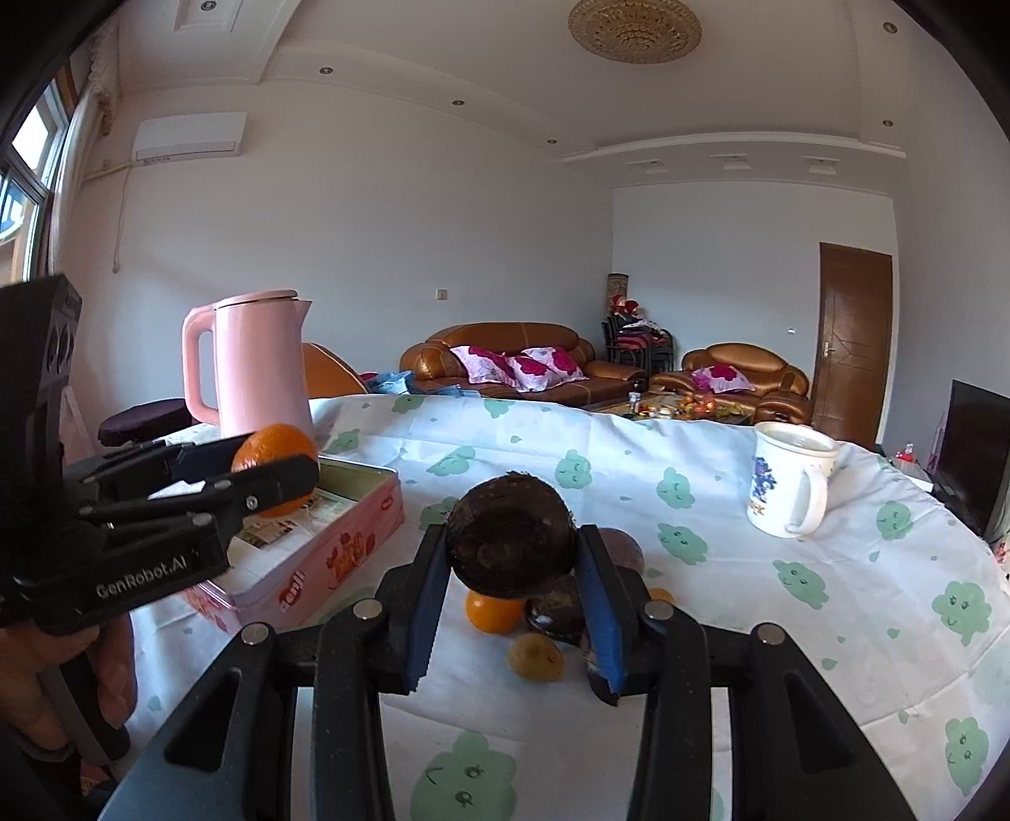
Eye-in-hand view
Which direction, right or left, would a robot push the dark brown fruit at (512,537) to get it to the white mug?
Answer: right
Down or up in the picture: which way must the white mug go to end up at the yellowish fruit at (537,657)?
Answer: down
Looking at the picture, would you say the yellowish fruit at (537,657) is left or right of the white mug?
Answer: left
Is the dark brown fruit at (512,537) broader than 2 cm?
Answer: yep
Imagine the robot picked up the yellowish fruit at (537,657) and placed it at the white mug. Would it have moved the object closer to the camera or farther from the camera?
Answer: farther
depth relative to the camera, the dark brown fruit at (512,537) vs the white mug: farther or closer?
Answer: closer
